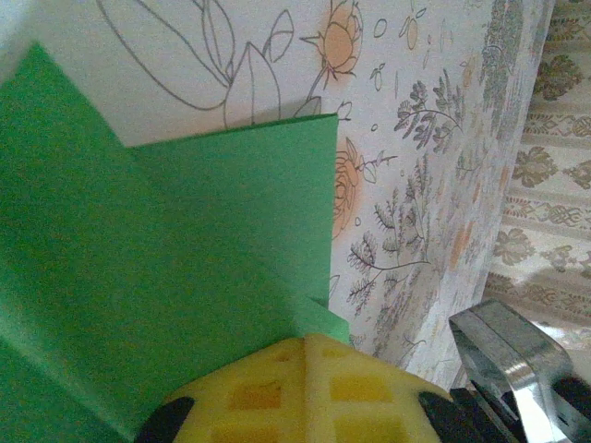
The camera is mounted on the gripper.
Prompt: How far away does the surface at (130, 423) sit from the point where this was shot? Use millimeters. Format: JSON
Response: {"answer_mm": 60}

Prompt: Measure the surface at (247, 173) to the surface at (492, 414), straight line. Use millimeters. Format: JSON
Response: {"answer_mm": 177}

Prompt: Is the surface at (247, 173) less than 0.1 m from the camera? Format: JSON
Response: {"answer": true}

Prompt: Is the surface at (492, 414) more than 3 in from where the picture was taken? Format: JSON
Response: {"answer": true}

